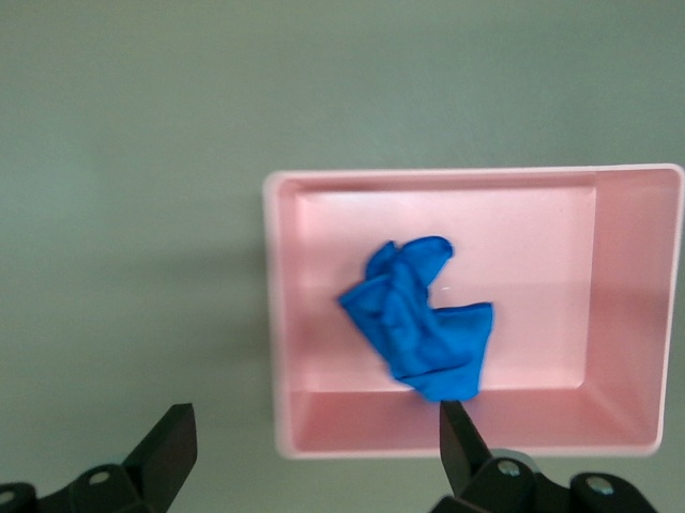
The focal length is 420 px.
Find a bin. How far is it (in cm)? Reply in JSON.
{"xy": [632, 310], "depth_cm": 36.1}
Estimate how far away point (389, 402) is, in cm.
42.4
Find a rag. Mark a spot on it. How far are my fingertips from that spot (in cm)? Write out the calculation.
Where the fingertips would meet: at (317, 408), depth: about 16.4 cm
Rag: at (420, 319), depth: about 39.7 cm
Forward = object depth - fingertip depth = 39.7 - 16.4 = 23.3 cm
Right of the fingertips: about 8.3 cm
Down from the fingertips: about -0.1 cm
Straight-line distance = sqrt(forward^2 + right^2 + down^2) = sqrt(23.3^2 + 8.3^2 + (-0.1)^2) = 24.7 cm
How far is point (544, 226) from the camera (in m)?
0.408
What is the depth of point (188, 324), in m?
0.437
